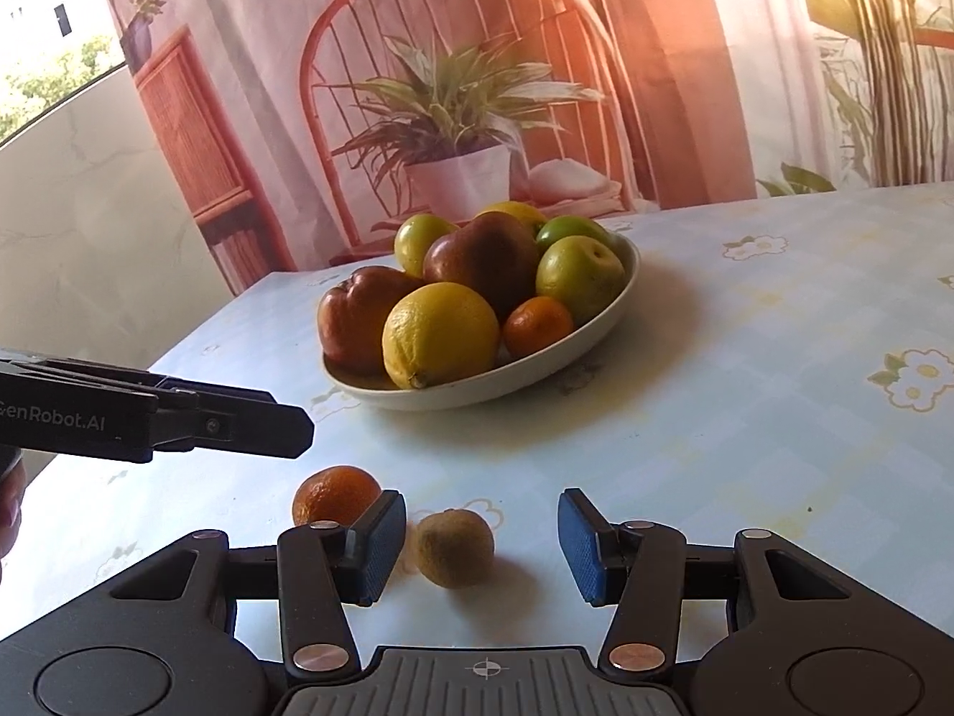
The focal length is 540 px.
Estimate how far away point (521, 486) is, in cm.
20.7
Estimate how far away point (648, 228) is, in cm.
39.0
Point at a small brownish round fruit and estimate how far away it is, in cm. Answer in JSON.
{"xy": [455, 542], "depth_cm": 16.1}
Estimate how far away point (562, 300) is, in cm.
26.4
